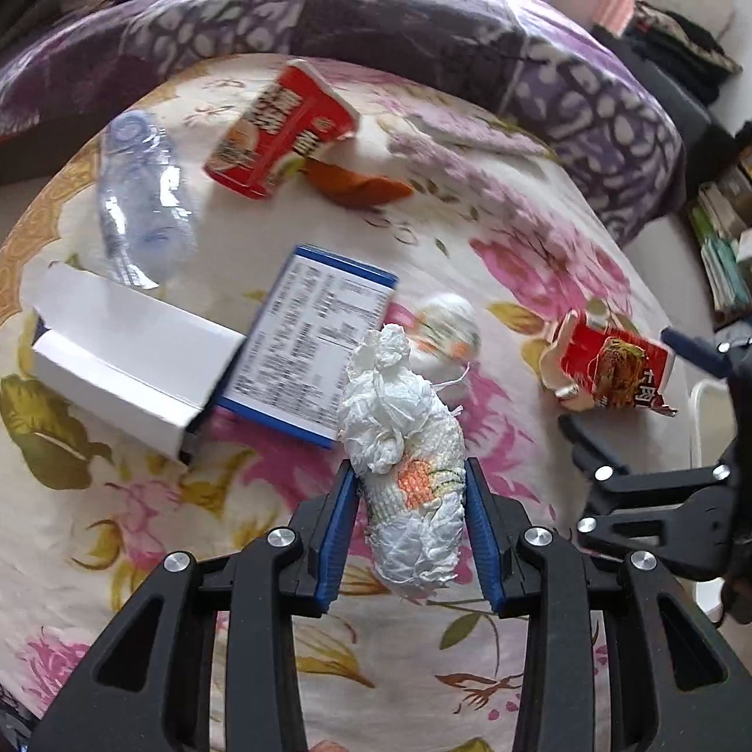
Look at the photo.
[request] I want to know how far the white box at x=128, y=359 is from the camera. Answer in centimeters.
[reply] 12.3
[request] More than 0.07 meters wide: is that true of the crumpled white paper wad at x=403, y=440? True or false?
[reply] false
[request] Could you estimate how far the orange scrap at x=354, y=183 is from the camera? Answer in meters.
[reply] 0.195
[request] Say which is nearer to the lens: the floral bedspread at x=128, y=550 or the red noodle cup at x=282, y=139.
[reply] floral bedspread
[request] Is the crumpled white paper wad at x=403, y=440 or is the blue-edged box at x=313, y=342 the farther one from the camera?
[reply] blue-edged box
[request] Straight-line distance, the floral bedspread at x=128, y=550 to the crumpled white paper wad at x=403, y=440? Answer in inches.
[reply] 6.0
